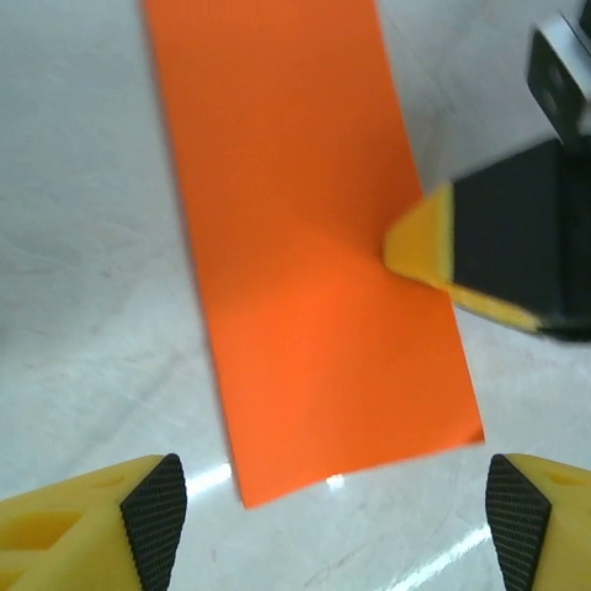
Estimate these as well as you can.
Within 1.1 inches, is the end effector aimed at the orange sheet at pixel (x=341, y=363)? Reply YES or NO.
NO.
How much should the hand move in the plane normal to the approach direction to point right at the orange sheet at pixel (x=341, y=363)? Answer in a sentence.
In the gripper's own frame, pointing the fingers straight at the orange sheet at pixel (x=341, y=363) calls for a shift of 0.2 inches right and 1.6 inches down.
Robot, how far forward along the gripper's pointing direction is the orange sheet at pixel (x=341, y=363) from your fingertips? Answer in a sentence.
The remaining forward travel before the fingers are even with the orange sheet at pixel (x=341, y=363) is 3.9 inches.
